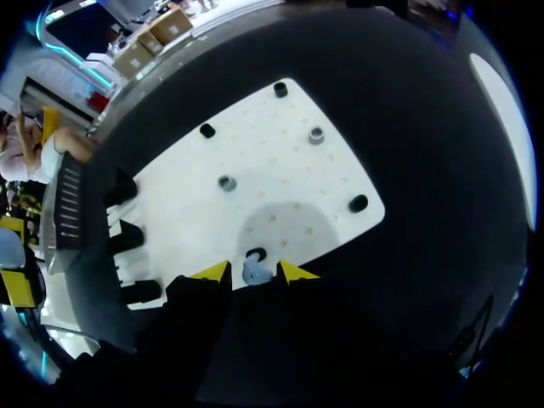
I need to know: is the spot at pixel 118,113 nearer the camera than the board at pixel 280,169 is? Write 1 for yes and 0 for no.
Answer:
0
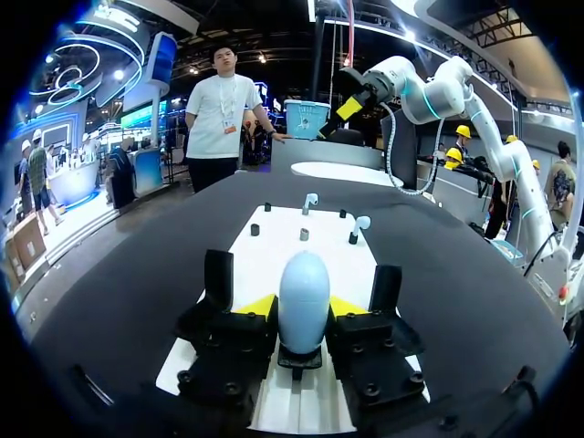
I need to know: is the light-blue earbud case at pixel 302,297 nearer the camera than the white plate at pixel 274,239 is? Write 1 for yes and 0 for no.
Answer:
1
